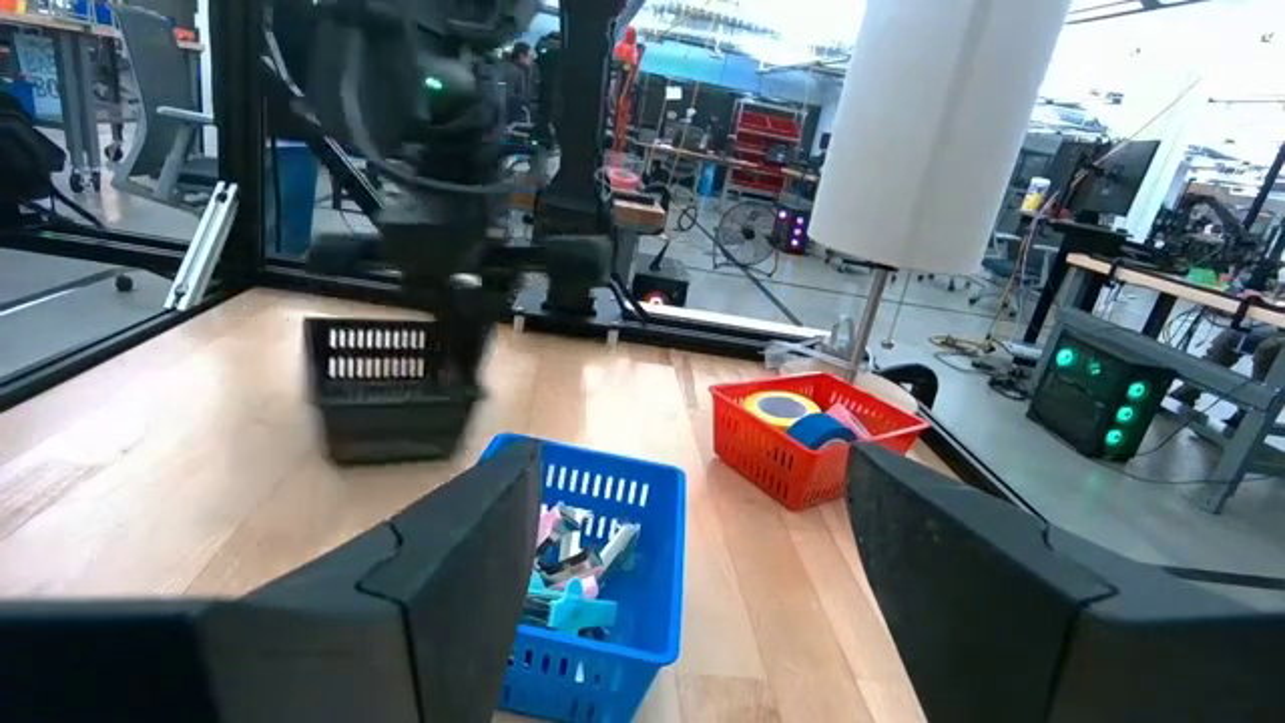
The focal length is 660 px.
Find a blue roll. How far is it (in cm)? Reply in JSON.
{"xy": [818, 430], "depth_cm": 46.2}
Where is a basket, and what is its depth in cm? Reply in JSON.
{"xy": [577, 679], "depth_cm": 25.9}
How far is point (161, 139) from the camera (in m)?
2.587
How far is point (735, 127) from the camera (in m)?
4.238
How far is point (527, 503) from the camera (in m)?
0.093
